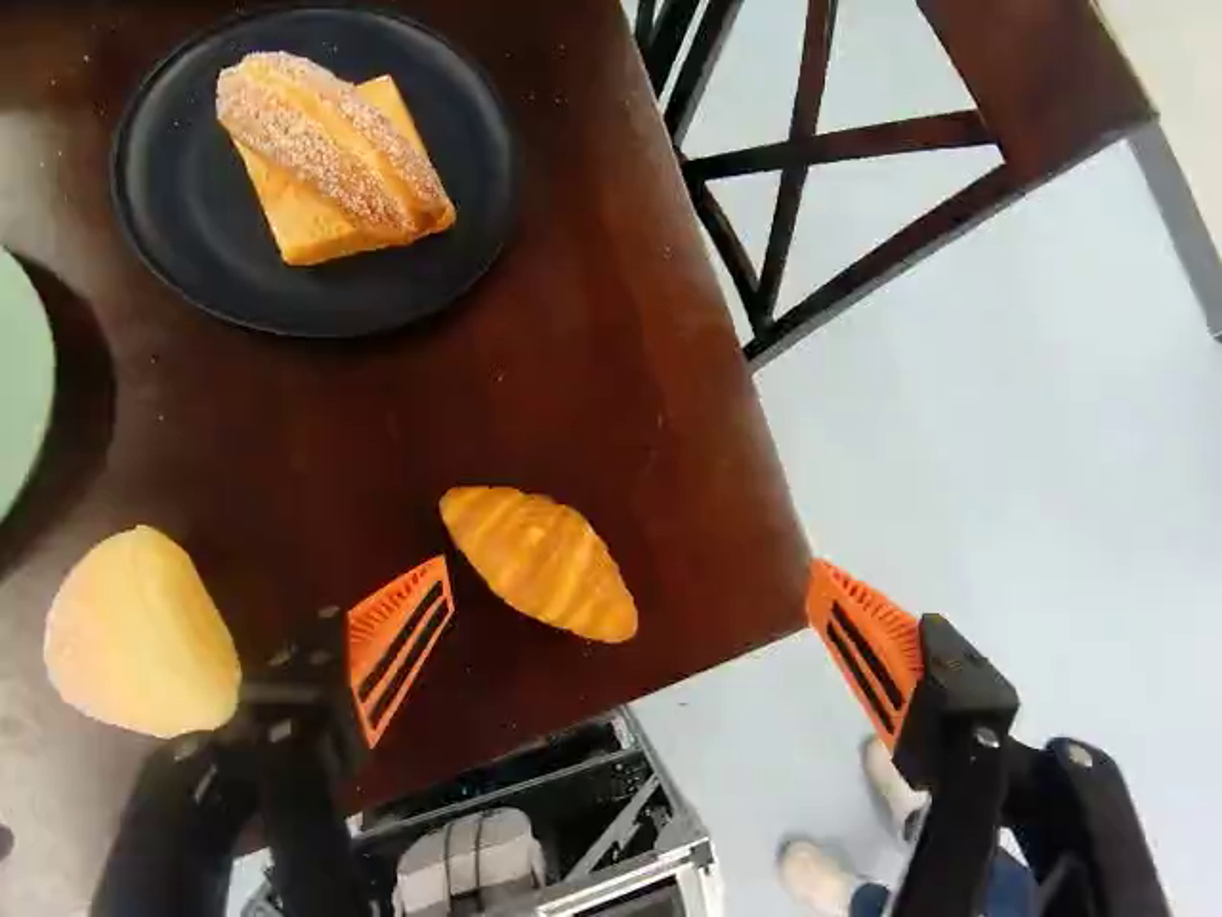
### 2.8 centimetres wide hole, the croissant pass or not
no

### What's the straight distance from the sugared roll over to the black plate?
approx. 12.7 centimetres

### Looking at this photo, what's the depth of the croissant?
approx. 25.7 centimetres

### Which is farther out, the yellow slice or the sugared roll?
the yellow slice

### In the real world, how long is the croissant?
approx. 12.8 centimetres

